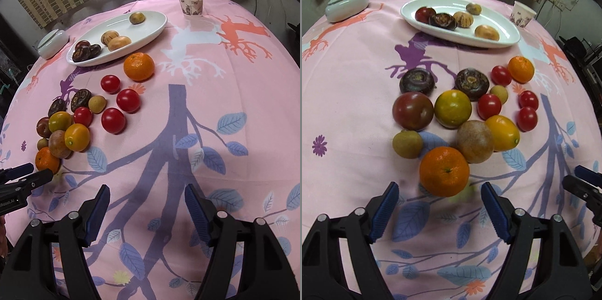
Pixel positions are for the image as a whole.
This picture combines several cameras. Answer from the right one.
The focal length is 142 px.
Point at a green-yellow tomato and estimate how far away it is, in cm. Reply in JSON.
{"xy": [453, 108], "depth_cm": 12.8}
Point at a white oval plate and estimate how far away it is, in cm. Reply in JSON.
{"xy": [506, 34], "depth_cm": 21.9}
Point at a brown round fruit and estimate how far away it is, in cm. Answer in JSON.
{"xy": [475, 141], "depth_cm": 11.8}
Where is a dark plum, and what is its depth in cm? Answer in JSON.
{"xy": [413, 110], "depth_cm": 12.3}
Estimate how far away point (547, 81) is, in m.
0.21
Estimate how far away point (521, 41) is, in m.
0.24
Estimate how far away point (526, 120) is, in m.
0.15
